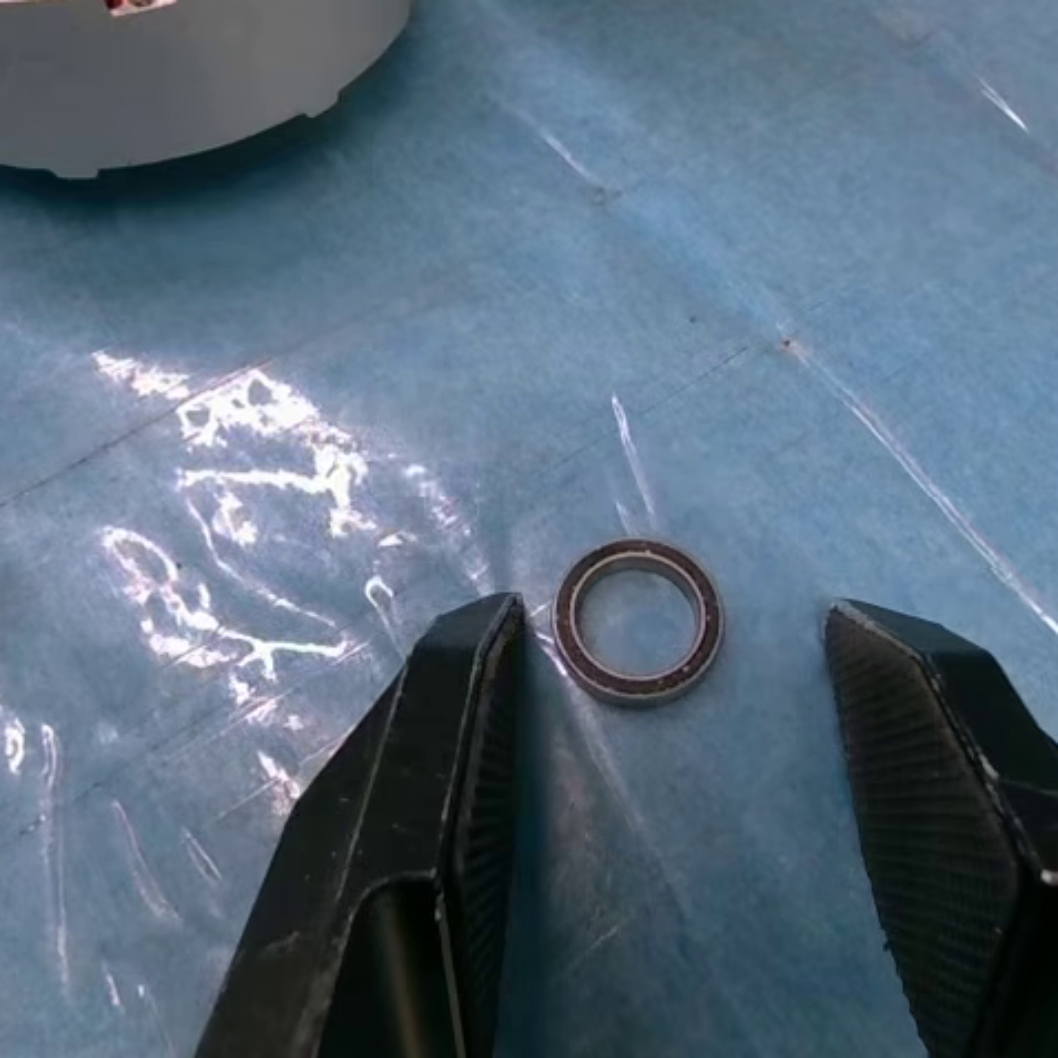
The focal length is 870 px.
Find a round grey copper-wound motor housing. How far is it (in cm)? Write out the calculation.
Position in the image: (624, 555)
Endpoints: (555, 623), (721, 623)
Span in the image = 721 - 555 = 166 px
Physical span ≈ 2.0 cm
Depth = focal length × physical span / span in the image = 870 × 2.0 / 166 = 10.5 cm
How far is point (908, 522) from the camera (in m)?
0.116
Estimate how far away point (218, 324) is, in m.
0.123
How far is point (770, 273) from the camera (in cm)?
13.3
